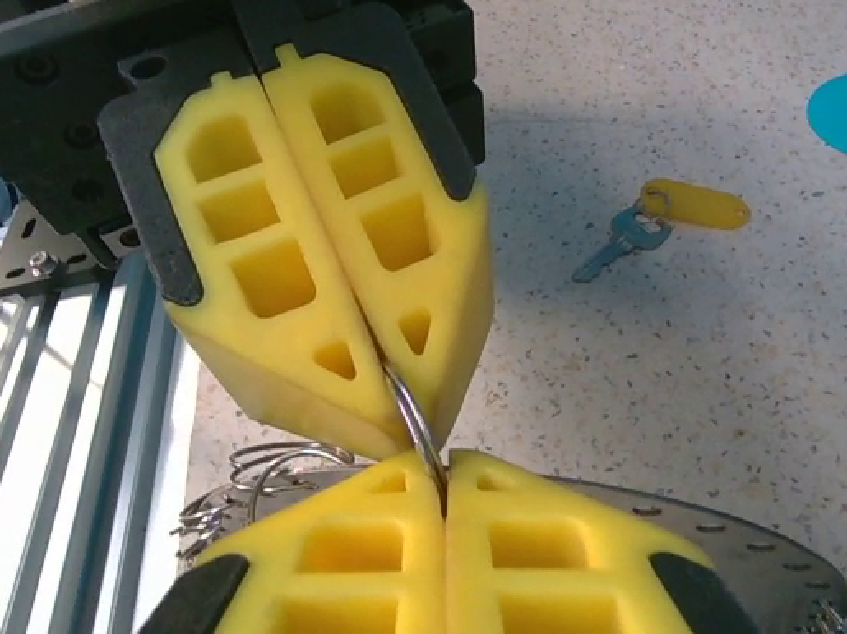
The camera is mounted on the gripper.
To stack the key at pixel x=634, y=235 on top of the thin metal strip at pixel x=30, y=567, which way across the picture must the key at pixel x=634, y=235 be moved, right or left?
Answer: left
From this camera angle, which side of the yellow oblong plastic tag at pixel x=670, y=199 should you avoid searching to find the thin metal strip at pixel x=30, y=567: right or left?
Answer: right
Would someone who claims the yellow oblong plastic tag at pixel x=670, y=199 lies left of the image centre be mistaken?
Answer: yes
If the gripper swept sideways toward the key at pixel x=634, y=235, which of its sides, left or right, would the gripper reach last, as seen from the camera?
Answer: right
